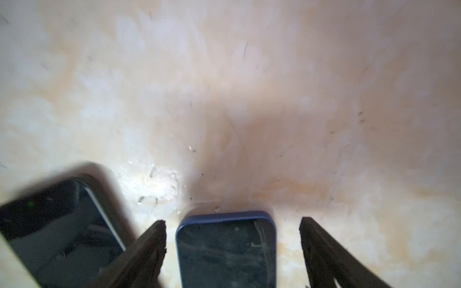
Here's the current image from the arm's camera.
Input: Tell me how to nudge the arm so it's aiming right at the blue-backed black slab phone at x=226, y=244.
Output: left 0.4 cm; down 3.1 cm
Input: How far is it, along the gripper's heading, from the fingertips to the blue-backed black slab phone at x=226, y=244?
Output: 1.3 cm
